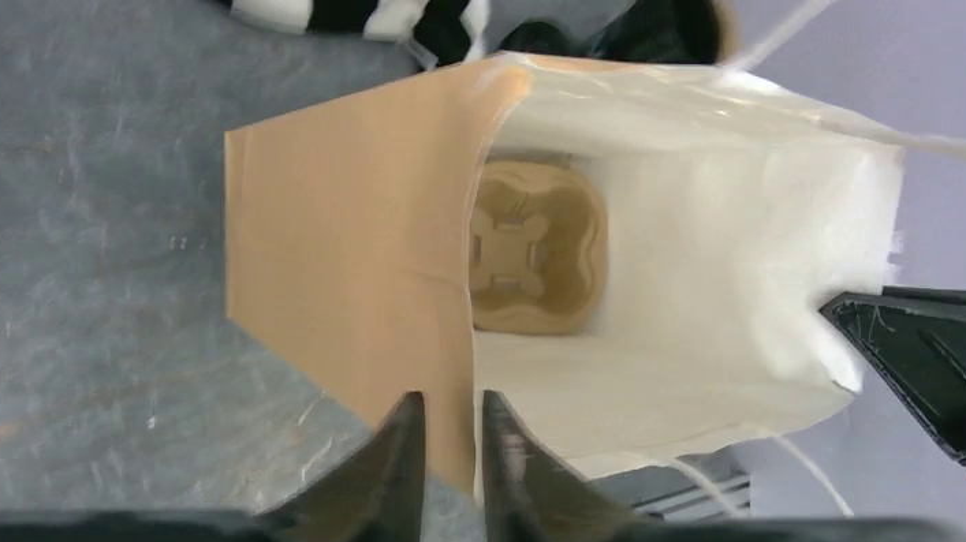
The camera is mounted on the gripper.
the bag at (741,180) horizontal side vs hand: right
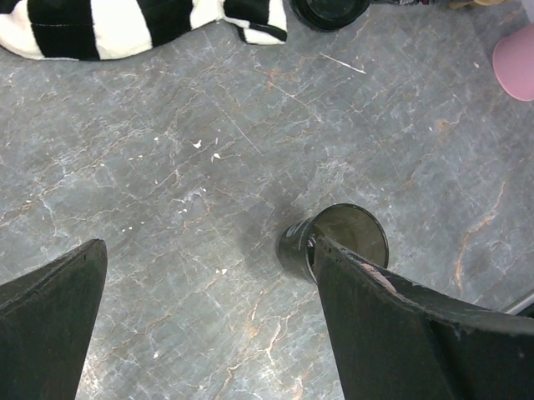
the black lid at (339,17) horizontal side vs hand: right
